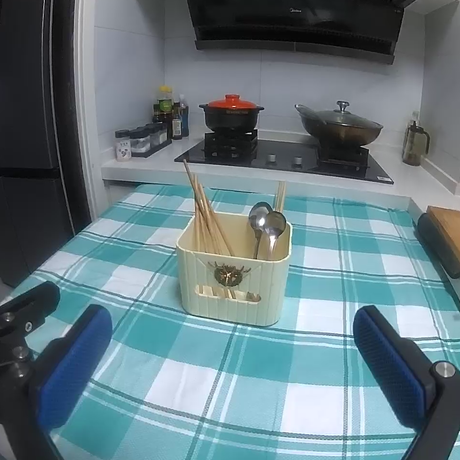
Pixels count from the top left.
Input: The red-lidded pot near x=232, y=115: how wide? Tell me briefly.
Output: Looks like 0.200 m.
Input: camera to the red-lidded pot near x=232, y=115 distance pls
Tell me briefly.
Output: 1.020 m.
